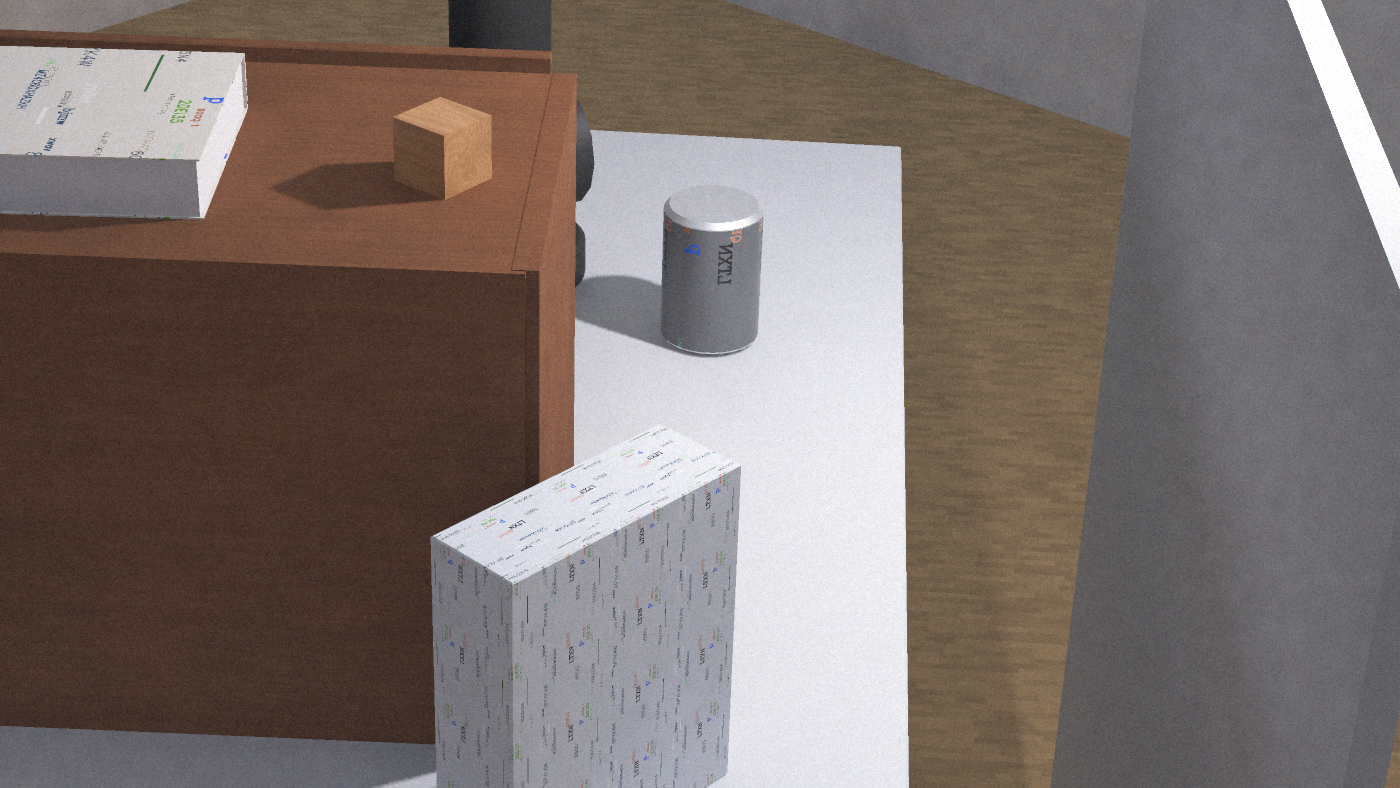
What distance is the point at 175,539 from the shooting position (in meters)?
1.422

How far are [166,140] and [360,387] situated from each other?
0.562 feet

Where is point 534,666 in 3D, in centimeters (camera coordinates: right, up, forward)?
(-8.4, -13.9, 129.9)

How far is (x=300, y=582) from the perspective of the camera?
1433mm

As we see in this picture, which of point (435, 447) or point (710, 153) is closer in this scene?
point (435, 447)

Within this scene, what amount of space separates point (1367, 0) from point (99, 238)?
316.7 cm

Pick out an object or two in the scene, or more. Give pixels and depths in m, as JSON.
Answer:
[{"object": "cube", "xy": [442, 147], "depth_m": 1.396}]

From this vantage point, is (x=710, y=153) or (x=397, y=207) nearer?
(x=397, y=207)

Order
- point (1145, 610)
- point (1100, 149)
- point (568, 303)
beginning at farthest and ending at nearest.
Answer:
point (1100, 149), point (1145, 610), point (568, 303)

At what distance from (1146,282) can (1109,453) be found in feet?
0.764

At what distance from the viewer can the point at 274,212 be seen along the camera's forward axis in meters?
1.390

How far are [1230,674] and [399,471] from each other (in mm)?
545

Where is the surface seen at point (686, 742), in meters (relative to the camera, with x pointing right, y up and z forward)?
(-0.008, -0.195, 1.427)

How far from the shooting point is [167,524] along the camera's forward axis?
141.7 centimetres

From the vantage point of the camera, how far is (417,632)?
144.8 cm

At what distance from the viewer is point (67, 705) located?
1480 mm

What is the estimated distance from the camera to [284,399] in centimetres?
137.6

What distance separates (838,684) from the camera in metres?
1.550
